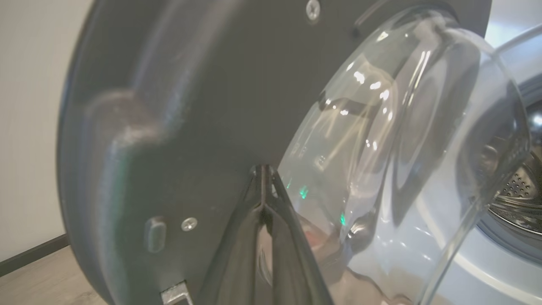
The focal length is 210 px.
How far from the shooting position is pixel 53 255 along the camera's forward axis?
0.587 meters

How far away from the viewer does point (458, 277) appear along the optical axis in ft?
1.315

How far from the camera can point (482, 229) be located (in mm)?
363

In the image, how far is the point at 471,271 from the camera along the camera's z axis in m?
0.384

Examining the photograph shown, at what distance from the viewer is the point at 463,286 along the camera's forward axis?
15.70 inches

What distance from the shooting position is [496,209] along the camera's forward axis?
35.3 centimetres
